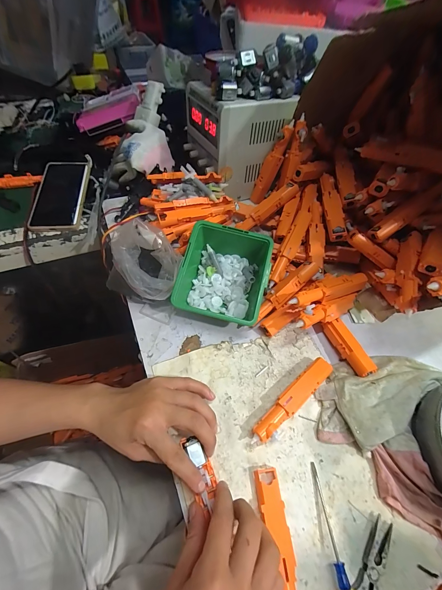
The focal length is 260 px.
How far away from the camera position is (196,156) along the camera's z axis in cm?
44.4

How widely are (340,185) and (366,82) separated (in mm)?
144

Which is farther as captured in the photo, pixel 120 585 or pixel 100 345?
pixel 100 345

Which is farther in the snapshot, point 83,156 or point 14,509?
point 83,156

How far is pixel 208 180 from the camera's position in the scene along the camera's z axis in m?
0.40

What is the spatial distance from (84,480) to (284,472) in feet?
0.86

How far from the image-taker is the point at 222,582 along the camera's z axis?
0.17 meters

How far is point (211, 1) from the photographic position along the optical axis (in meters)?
1.93

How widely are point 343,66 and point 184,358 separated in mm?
415

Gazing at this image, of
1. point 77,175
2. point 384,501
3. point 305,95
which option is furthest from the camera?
point 77,175

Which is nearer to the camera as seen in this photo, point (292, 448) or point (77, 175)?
point (292, 448)

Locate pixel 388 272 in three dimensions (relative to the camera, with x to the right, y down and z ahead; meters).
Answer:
(0.211, -0.029, 0.330)

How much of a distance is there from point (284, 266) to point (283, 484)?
256mm

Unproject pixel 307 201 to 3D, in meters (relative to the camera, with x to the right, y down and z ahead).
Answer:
(0.136, -0.147, 0.413)

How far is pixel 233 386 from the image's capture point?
1.020 feet

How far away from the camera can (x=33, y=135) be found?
586mm

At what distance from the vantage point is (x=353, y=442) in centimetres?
28.9

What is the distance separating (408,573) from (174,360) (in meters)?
0.30

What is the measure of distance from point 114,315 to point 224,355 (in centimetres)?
87.1

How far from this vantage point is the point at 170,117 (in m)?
0.50

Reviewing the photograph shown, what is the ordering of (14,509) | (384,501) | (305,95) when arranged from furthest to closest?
1. (305,95)
2. (14,509)
3. (384,501)

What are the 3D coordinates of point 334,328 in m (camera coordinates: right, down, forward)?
(0.149, 0.044, 0.341)

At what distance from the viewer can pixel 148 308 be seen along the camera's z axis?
1.161ft
